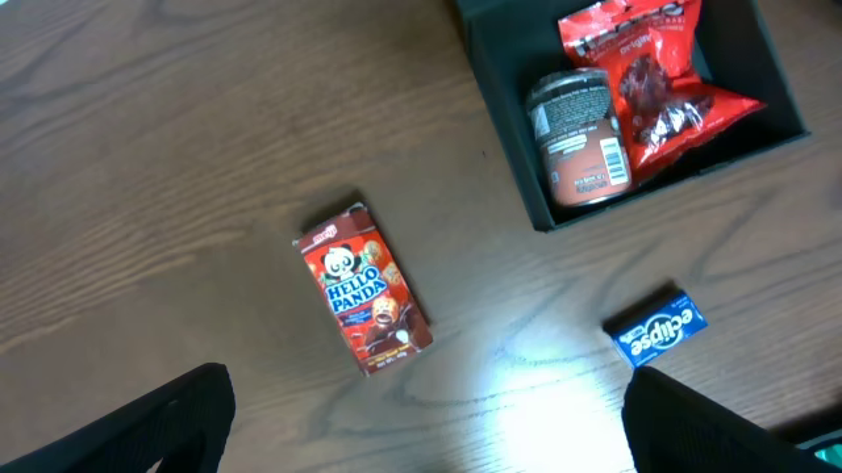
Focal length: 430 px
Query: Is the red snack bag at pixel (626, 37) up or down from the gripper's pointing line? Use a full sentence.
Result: In the gripper's frame, the vertical direction toward the red snack bag at pixel (626, 37) is up.
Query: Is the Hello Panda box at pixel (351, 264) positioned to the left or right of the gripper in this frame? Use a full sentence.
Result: Relative to the end effector, the Hello Panda box at pixel (351, 264) falls on the left.
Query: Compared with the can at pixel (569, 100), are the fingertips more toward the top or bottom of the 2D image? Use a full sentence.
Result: The fingertips are nearer the bottom of the 2D image than the can at pixel (569, 100).
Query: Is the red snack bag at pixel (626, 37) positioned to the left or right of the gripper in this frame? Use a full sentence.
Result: Relative to the end effector, the red snack bag at pixel (626, 37) falls on the right.
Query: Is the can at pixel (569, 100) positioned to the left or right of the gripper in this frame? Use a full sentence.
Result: Relative to the end effector, the can at pixel (569, 100) falls on the right.
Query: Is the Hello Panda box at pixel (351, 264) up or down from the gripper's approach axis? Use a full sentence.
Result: To aim directly at the Hello Panda box at pixel (351, 264), the end effector must shift, in its own frame, down.
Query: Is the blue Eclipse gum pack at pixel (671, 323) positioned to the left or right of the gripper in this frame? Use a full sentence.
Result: Relative to the end effector, the blue Eclipse gum pack at pixel (671, 323) falls on the right.
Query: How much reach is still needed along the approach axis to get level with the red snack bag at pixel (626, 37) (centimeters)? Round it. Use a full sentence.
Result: Counting only the direction the gripper points, the red snack bag at pixel (626, 37) is ahead of the jaw tips by 32 centimeters.
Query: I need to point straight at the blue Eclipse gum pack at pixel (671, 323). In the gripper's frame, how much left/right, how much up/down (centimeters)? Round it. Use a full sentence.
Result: The sideways and vertical offset from the gripper's axis to the blue Eclipse gum pack at pixel (671, 323) is 22 centimeters right and 16 centimeters down.
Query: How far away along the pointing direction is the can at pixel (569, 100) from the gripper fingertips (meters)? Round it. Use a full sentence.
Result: Along the gripper's pointing direction, the can at pixel (569, 100) lies ahead of the fingertips by 0.28 meters.
